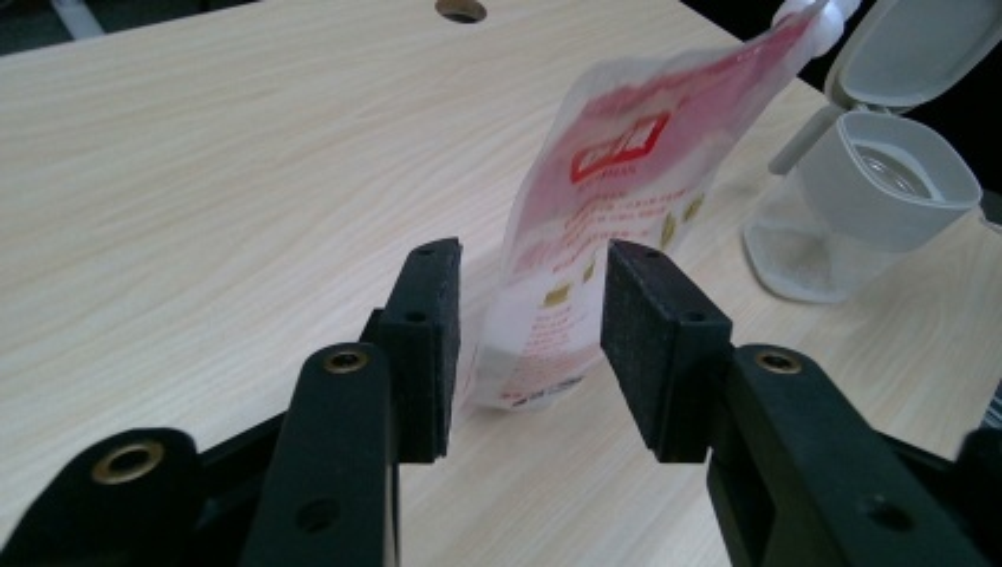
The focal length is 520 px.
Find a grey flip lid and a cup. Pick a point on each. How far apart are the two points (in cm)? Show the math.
Grey flip lid: at (920, 41), depth ≈ 28.5 cm
Cup: at (877, 187), depth ≈ 27.4 cm
Gap across the image ≈ 8.9 cm
Depth gap = 28.5 − 27.4 = 1.1 cm
Straight-line distance = √(gap across the image² + depth gap²) = √(8.9² + 1.1²) = 9.0 cm
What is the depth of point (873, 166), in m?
0.314
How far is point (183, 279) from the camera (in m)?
0.279
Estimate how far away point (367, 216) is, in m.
0.326
